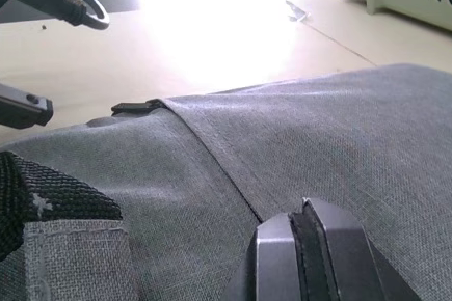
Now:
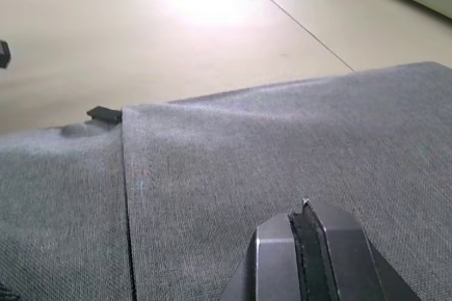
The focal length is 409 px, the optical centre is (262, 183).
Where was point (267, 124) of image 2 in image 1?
[360, 105]
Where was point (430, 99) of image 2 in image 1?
out of view
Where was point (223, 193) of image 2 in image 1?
[344, 149]
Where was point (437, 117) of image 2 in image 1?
out of view
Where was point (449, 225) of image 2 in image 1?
out of view
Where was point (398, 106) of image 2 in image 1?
out of view
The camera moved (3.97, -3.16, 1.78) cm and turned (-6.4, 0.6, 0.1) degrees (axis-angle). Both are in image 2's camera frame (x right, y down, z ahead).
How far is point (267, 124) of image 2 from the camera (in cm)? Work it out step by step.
In image 1: (360, 105)
Lens distortion: small
With the camera's turn undone = (360, 105) rotated by (6.4, -0.6, -0.1) degrees = (358, 57)
Parallax in x = 358 - 267 = 91 px
Pixels from centre = 358 - 262 = 96 px
Depth = (focal length * move right - pixels from centre * move ahead) / parallax = (409 * 3.97 - 96 * 1.78) / 91 = (1623.73 - 170.88) / 91 = 1452.85 / 91 = 16.0 cm
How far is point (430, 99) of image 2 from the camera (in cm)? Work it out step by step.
In image 1: out of view, so can't triangulate
Depth ~ 17.9 cm
